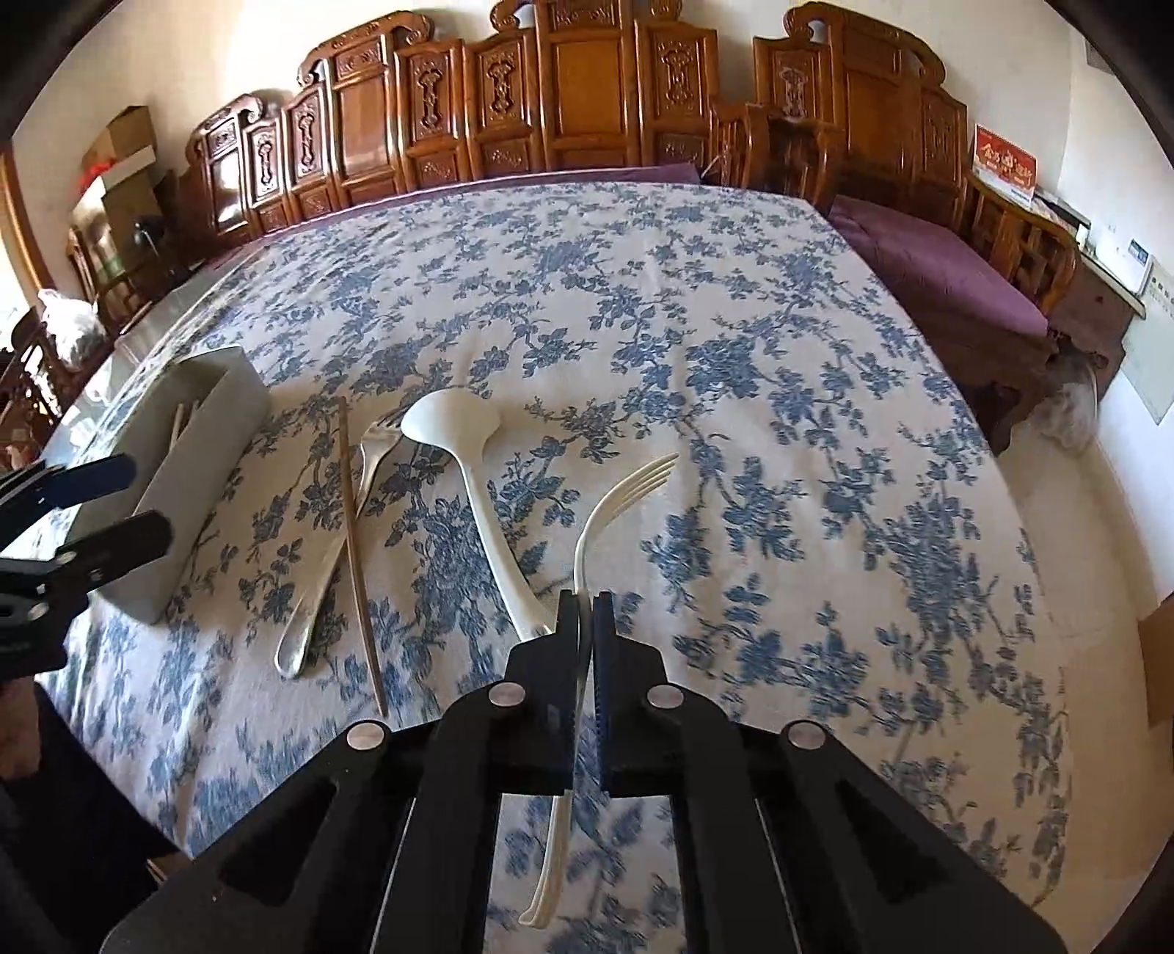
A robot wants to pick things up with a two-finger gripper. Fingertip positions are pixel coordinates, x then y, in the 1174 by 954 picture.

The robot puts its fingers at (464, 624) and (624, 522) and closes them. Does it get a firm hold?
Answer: No

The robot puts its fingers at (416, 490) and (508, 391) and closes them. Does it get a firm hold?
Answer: Yes

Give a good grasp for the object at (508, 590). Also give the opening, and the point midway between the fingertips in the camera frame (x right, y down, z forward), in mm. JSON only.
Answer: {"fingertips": [[393, 447], [507, 445]], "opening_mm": 68, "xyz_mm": [-74, -26, 234]}

